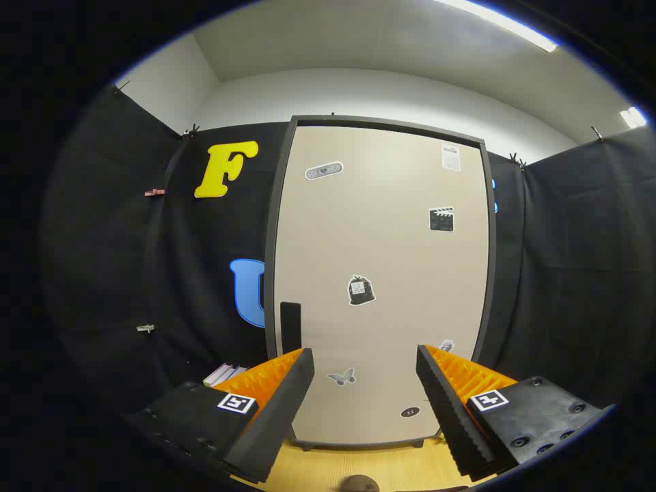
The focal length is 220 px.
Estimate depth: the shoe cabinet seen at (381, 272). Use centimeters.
31.6 centimetres
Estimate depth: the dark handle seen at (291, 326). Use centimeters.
31.8 centimetres
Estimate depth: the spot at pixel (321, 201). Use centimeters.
33.4 centimetres
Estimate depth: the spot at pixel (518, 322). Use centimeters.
72.8 centimetres
